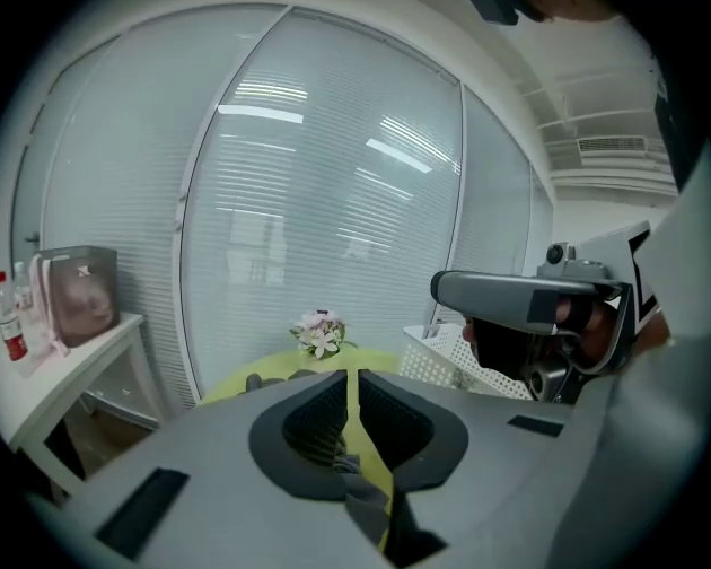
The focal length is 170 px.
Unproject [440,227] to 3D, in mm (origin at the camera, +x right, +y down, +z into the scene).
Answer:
(398, -268, 731)

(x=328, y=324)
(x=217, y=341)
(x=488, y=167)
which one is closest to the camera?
(x=328, y=324)

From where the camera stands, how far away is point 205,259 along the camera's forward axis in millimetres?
443

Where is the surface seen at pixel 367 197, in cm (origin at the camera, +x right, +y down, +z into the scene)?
(4.4, -32.5, 59.2)

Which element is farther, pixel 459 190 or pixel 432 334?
pixel 459 190

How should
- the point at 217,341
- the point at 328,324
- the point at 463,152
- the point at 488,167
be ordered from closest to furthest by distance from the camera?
the point at 328,324, the point at 217,341, the point at 463,152, the point at 488,167

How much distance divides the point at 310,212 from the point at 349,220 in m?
0.14

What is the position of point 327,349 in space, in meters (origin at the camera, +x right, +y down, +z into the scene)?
(-0.065, 0.153, 0.383)

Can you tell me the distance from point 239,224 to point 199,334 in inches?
16.84

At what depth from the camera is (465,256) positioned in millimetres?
813

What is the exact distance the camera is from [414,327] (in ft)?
1.33

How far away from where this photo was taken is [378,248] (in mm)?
654

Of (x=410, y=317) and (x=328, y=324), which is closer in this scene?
(x=328, y=324)

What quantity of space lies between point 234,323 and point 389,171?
81.7 cm

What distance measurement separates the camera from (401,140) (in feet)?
1.90

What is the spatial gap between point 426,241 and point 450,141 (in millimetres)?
560

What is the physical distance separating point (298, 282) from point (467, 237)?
0.85 m

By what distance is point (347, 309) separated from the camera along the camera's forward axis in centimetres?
66.5

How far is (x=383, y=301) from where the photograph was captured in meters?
0.71

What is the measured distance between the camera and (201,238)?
1.390ft

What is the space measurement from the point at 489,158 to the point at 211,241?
1.46 metres

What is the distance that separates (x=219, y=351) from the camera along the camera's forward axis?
520 mm

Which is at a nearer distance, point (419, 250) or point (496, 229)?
point (419, 250)
